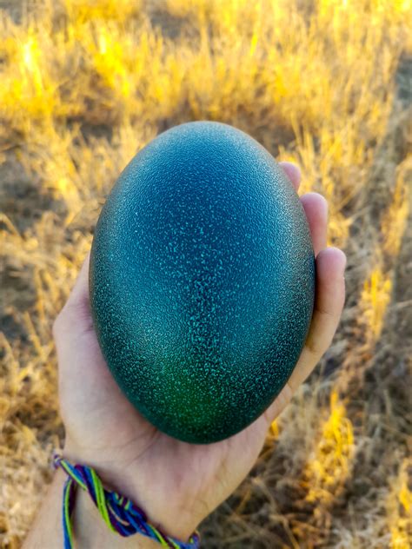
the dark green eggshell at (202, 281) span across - 9.0 cm
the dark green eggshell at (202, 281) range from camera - 31.1 cm
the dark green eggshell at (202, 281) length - 12.8 cm
